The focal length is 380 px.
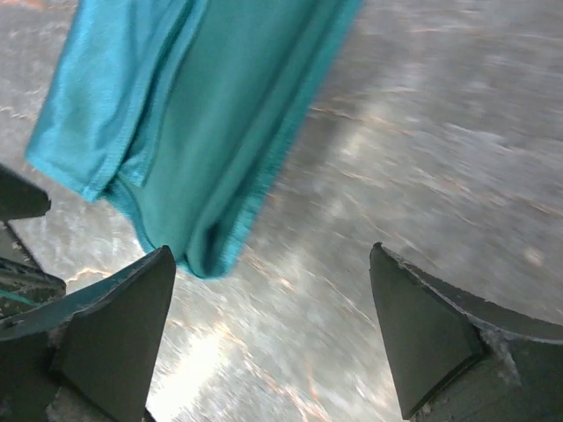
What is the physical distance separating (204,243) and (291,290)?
54 mm

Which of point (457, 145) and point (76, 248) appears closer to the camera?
point (457, 145)

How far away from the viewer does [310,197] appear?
0.614ft

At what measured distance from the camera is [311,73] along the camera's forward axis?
18.1 cm

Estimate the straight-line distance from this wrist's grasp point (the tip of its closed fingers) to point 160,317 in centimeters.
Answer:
4.7

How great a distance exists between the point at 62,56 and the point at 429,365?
268mm

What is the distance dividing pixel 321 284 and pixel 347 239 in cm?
2.6

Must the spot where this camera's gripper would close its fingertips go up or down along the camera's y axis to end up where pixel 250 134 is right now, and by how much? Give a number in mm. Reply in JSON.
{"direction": "up", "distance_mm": 57}

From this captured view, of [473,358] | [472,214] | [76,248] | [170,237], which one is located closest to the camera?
[473,358]

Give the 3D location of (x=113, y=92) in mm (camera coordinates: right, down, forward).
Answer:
(-104, -73, 231)

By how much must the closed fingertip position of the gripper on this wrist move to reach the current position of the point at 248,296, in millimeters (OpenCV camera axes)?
(-14, 30, 58)

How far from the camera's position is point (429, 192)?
162 millimetres

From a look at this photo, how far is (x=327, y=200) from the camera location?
0.602 feet

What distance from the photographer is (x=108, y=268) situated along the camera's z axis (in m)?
0.260

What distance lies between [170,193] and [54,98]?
4.16 inches

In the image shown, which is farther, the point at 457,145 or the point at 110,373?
the point at 457,145

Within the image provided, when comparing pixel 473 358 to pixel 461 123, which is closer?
pixel 473 358

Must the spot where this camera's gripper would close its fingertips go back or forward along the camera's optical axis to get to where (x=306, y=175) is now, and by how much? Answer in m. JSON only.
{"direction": "forward", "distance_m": 0.038}

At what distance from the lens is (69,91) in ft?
0.784

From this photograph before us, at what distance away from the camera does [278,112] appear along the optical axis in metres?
0.190

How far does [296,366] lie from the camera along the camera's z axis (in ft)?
0.645

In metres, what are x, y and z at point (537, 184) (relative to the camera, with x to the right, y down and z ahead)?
(0.097, -0.010, 0.145)

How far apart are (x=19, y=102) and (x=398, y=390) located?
1.099 feet

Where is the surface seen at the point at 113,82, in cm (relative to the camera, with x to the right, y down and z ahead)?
(-10.2, -7.9, 23.0)

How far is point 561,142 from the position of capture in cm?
14.0

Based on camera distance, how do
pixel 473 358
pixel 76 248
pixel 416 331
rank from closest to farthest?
1. pixel 473 358
2. pixel 416 331
3. pixel 76 248
